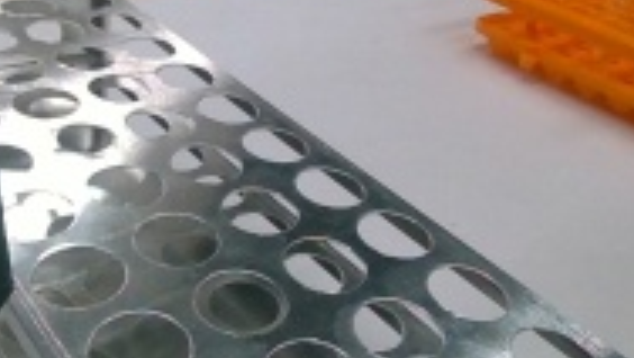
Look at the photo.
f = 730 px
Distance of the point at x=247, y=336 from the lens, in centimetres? 14.5 cm
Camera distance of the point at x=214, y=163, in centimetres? 19.5 cm
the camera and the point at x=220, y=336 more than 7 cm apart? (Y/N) Y
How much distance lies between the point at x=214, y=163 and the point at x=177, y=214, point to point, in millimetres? 26 mm
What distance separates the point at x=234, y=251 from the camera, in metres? 0.166 m
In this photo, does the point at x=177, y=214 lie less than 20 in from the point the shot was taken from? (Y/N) Y
